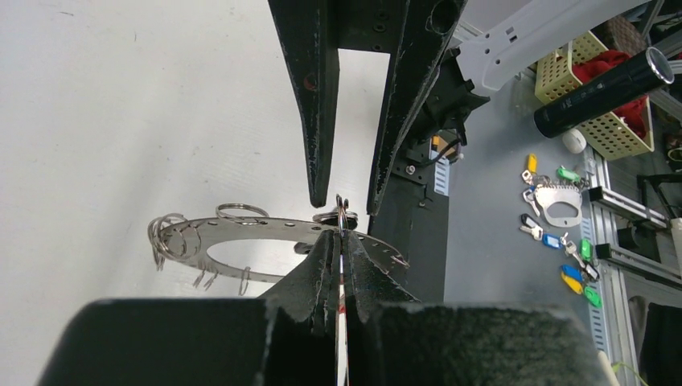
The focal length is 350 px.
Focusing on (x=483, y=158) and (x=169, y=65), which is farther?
(x=483, y=158)

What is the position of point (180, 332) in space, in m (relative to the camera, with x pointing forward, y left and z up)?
(0.032, 0.015, -0.013)

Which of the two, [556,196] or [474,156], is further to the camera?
[556,196]

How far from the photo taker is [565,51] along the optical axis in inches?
27.88

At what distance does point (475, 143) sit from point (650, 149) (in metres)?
0.453

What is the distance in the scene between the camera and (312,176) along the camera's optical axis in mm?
142

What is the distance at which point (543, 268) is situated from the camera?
60.4 centimetres

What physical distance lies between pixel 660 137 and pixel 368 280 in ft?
12.820

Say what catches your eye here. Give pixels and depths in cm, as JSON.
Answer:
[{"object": "yellow basket", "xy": [599, 129], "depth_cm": 74.7}]

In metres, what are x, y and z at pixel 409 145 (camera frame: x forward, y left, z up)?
(0.538, -0.099, 0.077)

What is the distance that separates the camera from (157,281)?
1.148 feet

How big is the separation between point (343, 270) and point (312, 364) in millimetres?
45

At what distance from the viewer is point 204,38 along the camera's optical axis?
45.1 cm

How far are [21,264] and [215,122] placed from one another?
23.2 cm

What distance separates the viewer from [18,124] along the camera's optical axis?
33.8 centimetres

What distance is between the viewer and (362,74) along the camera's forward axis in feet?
1.815

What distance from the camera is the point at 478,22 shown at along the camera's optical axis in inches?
27.84

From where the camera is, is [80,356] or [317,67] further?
[317,67]
